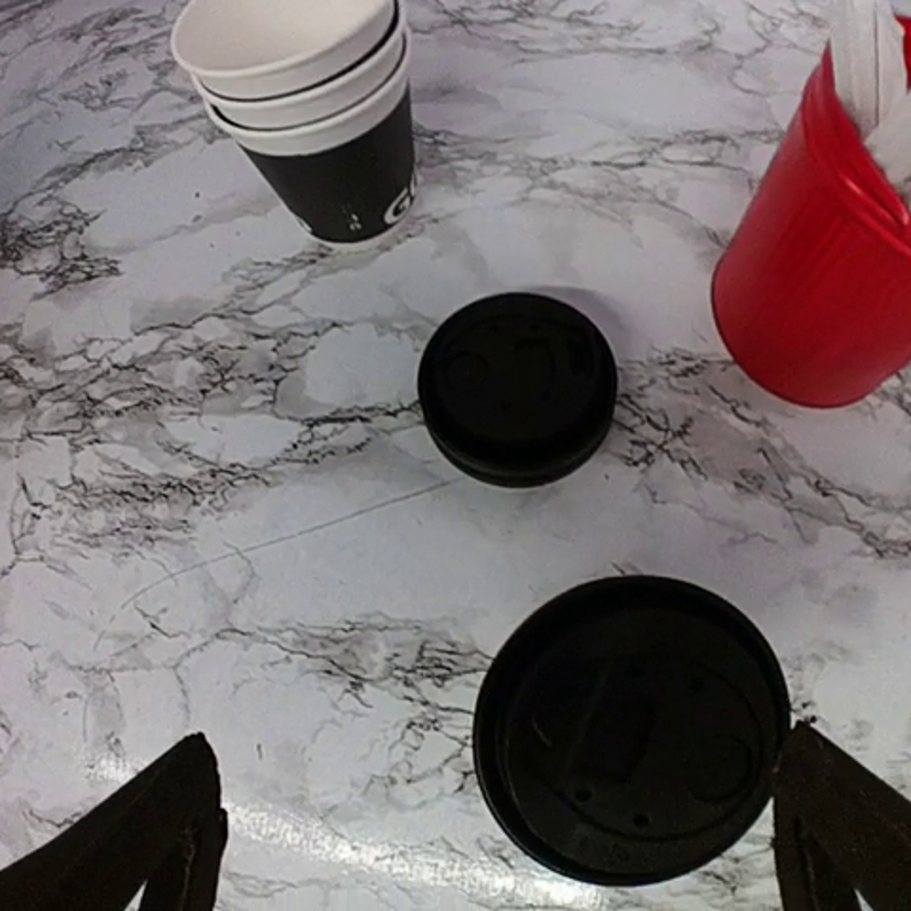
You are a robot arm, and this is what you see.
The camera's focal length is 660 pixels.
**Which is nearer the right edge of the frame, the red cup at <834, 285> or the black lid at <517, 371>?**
the red cup

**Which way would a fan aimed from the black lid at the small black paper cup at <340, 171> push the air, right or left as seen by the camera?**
left

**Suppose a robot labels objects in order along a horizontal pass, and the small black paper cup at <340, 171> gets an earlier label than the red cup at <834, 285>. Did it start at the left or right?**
left

